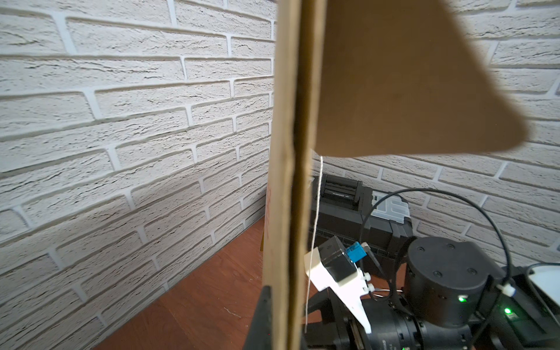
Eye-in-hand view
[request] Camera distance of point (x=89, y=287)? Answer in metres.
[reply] 0.418m
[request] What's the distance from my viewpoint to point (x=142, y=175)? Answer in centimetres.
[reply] 43.4cm
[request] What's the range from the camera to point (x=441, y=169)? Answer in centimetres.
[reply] 57.1cm
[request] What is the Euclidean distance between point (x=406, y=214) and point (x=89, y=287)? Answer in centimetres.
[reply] 79.2cm
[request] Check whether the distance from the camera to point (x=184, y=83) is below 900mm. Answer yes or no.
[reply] Yes
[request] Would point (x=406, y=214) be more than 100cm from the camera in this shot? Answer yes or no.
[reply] No
